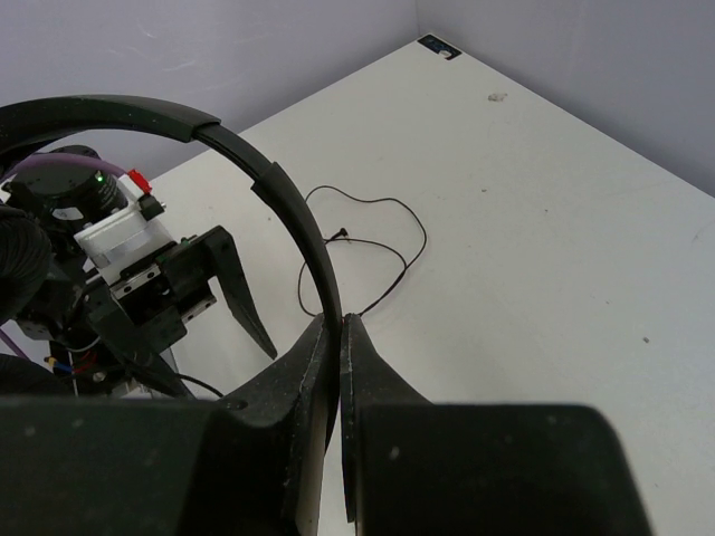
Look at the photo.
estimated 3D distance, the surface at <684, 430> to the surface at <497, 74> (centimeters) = 63
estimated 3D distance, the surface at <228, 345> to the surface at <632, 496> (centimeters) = 58
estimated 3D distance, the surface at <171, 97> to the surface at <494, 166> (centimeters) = 57
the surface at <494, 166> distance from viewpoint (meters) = 0.66
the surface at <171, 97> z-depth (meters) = 0.77
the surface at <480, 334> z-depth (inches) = 20
